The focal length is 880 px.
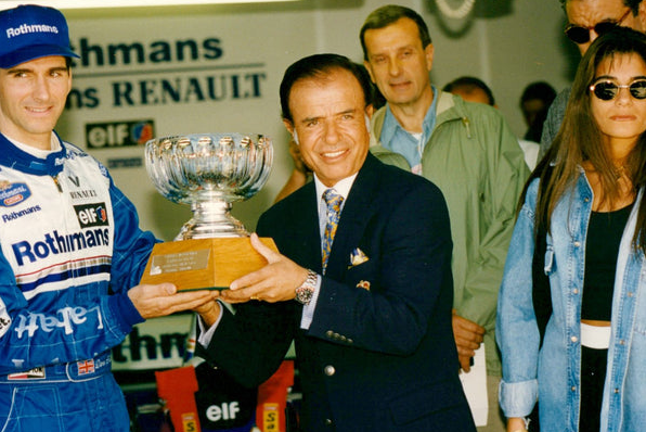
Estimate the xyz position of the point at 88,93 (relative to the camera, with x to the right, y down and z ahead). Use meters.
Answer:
(-1.47, -0.76, 5.55)

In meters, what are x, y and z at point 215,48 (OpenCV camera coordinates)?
(-0.69, -1.07, 5.62)

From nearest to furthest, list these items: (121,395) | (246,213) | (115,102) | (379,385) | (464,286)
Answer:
1. (379,385)
2. (121,395)
3. (464,286)
4. (246,213)
5. (115,102)

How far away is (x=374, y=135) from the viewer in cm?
355

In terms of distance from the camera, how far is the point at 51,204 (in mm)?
2334

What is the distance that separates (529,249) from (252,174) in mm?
792

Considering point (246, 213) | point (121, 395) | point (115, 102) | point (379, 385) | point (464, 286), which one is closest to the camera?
point (379, 385)

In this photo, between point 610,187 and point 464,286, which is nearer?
point 610,187

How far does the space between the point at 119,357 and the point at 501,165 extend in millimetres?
2532

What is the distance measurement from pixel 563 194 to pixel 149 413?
7.37ft

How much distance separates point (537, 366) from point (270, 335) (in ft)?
2.42

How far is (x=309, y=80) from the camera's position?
2.16 m

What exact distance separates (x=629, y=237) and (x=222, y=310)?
106cm

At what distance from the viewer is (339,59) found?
7.21ft

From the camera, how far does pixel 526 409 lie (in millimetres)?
2372

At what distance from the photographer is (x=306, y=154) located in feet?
7.29

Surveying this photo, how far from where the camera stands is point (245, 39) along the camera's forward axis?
5615 millimetres

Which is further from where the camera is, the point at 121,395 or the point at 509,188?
the point at 509,188

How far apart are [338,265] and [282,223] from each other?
0.84 feet

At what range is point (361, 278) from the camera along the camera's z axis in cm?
210

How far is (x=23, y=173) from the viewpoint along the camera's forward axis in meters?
2.34

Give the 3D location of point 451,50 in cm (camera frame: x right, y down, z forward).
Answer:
(85, -109, 582)

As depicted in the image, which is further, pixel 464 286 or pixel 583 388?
pixel 464 286
